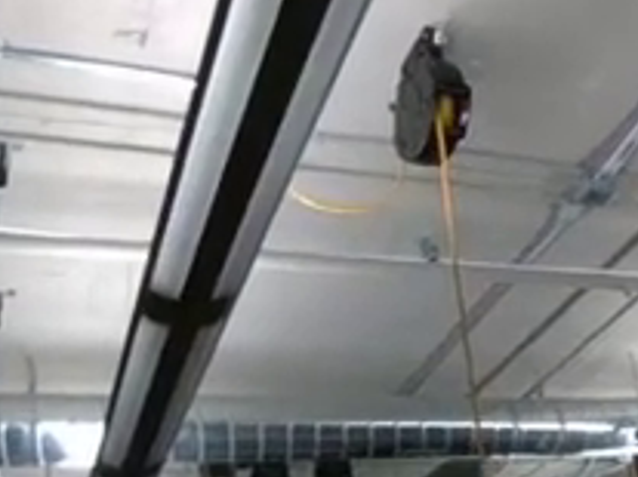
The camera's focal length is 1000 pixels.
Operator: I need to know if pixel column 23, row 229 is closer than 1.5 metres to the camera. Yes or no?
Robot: no
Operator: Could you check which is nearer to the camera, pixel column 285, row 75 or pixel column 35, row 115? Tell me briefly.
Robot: Pixel column 285, row 75 is the nearer one.
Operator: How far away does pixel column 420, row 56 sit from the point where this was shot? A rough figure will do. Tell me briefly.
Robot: 2.6 metres from the camera.
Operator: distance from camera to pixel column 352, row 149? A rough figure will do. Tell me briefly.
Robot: I'd say 3.0 metres.
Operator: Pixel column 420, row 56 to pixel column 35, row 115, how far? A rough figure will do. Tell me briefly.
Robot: Straight line: 1.0 metres.
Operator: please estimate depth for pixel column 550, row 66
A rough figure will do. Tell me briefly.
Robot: The camera is 2.7 metres from pixel column 550, row 66.
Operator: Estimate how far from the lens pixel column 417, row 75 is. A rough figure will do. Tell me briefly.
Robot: Somewhere near 2.7 metres.
